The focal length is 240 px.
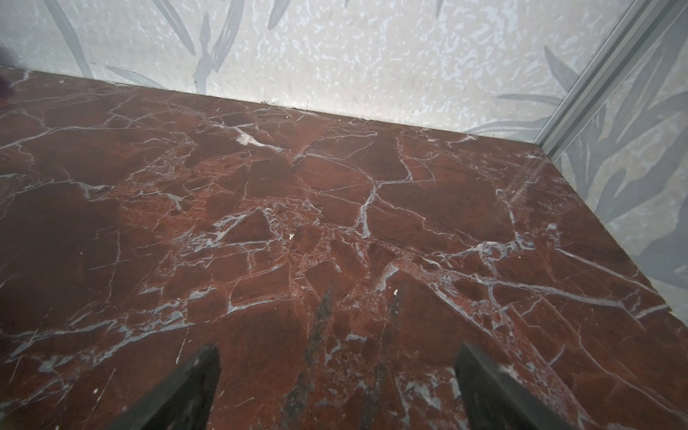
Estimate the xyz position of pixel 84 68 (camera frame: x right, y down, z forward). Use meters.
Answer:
(-0.442, -0.244, 0.426)

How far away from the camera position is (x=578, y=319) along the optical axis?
0.647ft

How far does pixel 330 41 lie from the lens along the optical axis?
0.364 metres

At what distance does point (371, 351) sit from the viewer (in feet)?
0.549

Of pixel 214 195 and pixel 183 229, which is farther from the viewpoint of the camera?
pixel 214 195

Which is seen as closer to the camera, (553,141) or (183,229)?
(183,229)

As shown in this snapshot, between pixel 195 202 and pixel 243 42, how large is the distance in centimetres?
27.5

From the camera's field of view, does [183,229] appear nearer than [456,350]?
No

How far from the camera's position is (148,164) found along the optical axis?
27.1cm

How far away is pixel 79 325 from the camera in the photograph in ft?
0.528

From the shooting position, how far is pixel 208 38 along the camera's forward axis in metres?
0.378

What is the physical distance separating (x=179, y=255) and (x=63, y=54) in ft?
1.612

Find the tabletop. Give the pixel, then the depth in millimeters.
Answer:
(335, 204), 256 millimeters

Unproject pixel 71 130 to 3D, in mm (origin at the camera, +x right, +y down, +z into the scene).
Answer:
(-325, -100, 299)

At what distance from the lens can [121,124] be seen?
1.043ft

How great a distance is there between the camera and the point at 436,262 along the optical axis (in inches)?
8.62

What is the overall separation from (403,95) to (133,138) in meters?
0.390

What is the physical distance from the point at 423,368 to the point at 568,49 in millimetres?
449
